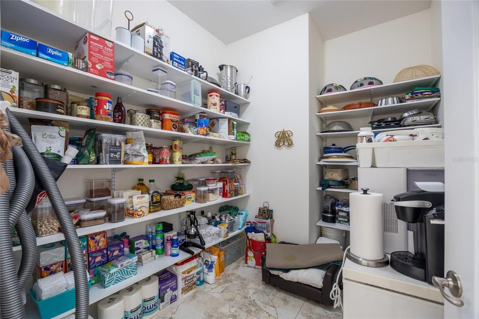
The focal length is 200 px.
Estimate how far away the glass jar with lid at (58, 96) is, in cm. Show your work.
Edge pixels: (64, 87), (64, 113)
Actual size ≈ 16.0 cm
Size in the image = 113 - 87 = 26 px
Distance from the camera = focal length * actual size / size in the image = 200 * 16.0 / 26 = 123.1 cm
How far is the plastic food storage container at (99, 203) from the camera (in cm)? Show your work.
Edge pixels: (85, 198), (111, 197)
Actual size ≈ 19.9 cm
Size in the image = sqrt((111 - 85)^2 + (198 - 197)^2) = 26 px
Distance from the camera = focal length * actual size / size in the image = 200 * 19.9 / 26 = 153.1 cm
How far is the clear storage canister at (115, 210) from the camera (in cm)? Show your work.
Edge pixels: (116, 197), (116, 222)
Actual size ≈ 18.2 cm
Size in the image = 222 - 197 = 25 px
Distance from the camera = focal length * actual size / size in the image = 200 * 18.2 / 25 = 145.6 cm
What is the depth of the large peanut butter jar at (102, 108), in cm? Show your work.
Edge pixels: (103, 92), (103, 120)
Actual size ≈ 19.7 cm
Size in the image = 120 - 92 = 28 px
Distance from the camera = focal length * actual size / size in the image = 200 * 19.7 / 28 = 140.7 cm
